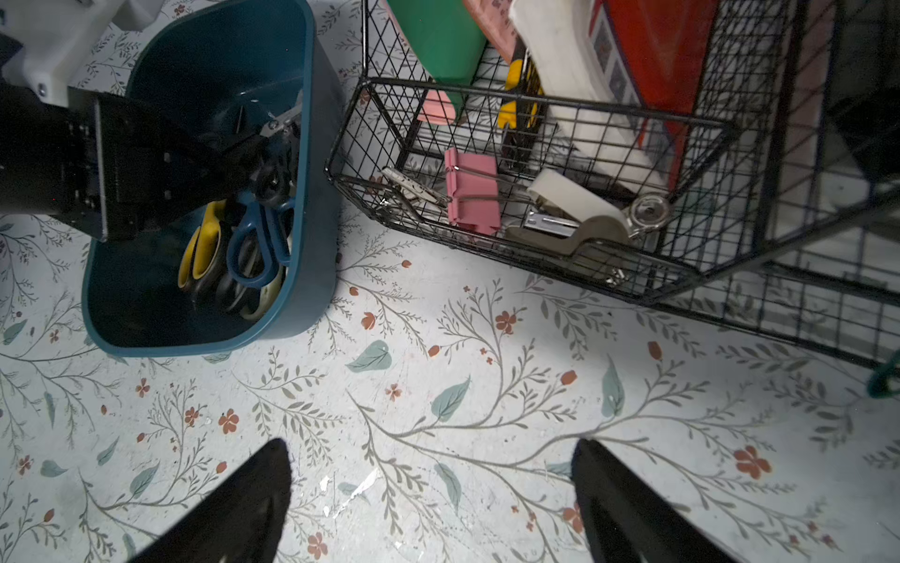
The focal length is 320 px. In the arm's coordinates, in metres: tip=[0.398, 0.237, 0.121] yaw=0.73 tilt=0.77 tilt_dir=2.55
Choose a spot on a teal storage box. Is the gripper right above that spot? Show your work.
Teal storage box: at (239, 53)
Where the gripper would land: (478, 413)
Offset right in the picture ≈ -0.184 m
Offset up in the picture ≈ 0.259 m
Picture right, in the arm's axes = (cos(yaw), sin(yaw)) = (cos(0.73), sin(0.73)) = (0.745, 0.667)
Picture up, in the arm's axes = (-sin(yaw), cos(yaw)) = (-0.667, 0.745)
Move = offset right * picture right + offset up * picture up = -0.184 * (0.745, 0.667) + 0.259 * (-0.667, 0.745) = (-0.310, 0.070) m
Goal = tip + move = (0.398, 0.237) + (-0.310, 0.070) = (0.088, 0.307) m
Length of the move = sqrt((-0.310)^2 + 0.070^2) = 0.318 m
Lined up (within 0.02 m)? 0.318 >= 0.02, so no
